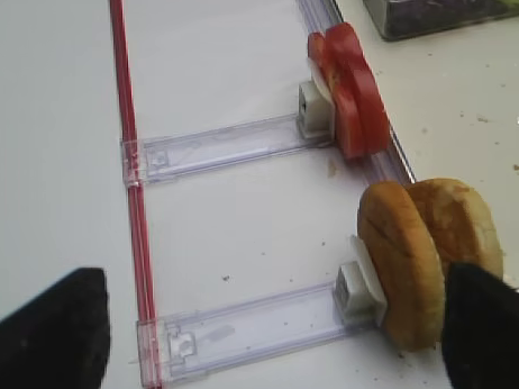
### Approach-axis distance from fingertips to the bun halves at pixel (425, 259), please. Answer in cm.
Roughly 11.9 centimetres.

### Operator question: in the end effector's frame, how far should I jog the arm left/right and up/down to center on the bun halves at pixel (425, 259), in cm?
Right by 7.0 centimetres / down by 5.8 centimetres.

